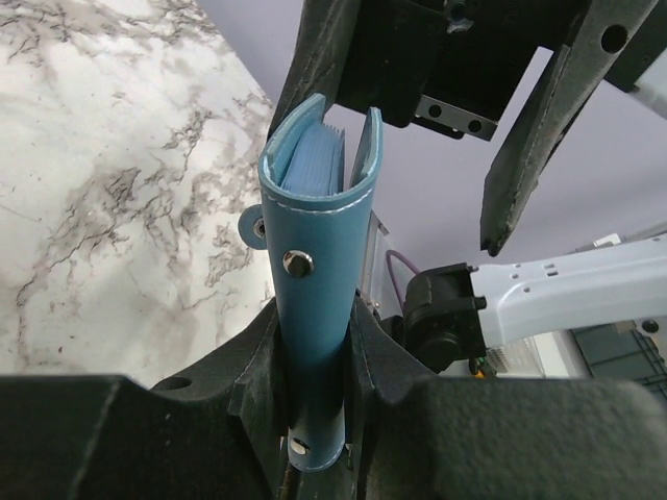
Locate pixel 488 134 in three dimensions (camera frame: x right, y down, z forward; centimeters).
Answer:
(7.2, -5.7, 19.2)

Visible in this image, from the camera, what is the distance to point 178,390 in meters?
0.070

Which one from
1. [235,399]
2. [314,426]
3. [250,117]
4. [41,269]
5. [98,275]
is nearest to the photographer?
[235,399]

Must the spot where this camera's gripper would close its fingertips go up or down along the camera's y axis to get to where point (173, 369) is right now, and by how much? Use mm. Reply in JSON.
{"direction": "down", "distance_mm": 53}

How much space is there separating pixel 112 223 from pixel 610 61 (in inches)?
10.76

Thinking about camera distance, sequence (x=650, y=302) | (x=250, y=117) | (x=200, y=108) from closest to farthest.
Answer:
(x=650, y=302)
(x=200, y=108)
(x=250, y=117)

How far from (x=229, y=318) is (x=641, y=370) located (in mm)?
2525

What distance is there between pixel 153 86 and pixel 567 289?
1.292 feet

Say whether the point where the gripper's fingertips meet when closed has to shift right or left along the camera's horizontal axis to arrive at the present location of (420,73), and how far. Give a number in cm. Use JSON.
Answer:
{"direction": "right", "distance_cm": 4.3}

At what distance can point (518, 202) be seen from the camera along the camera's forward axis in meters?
0.127

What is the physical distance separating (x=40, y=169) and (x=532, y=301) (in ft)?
1.192

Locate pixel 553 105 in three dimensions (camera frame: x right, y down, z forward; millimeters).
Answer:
(70, -48, 131)

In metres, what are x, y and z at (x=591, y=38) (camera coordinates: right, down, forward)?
(0.083, -0.071, 0.132)

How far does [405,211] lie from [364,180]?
1.984ft

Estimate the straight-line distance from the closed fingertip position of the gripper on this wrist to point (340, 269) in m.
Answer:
0.058

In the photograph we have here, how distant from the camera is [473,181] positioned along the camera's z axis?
0.628 m

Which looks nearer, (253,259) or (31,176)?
(31,176)

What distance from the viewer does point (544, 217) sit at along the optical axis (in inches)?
25.09

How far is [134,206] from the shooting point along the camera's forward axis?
28.4cm

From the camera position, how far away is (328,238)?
86 mm

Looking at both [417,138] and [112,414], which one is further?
[417,138]

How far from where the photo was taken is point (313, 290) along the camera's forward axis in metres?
0.095

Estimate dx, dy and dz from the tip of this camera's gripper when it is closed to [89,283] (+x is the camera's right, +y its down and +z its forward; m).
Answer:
(-0.136, -0.002, 0.085)

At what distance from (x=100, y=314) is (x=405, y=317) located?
0.250m

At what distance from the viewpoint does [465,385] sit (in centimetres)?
3.4

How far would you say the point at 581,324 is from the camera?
1.111 feet

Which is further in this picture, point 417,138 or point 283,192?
point 417,138
